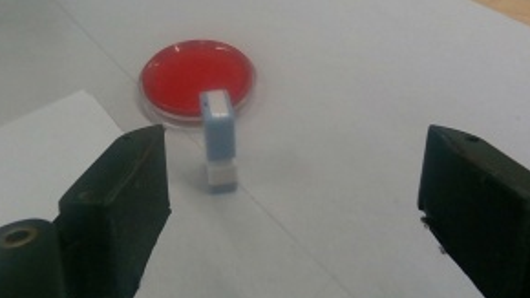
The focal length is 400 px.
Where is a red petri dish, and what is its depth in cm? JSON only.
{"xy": [198, 66], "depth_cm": 28.1}
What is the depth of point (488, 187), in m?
0.076
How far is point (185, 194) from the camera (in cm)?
22.6
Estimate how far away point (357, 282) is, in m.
0.196
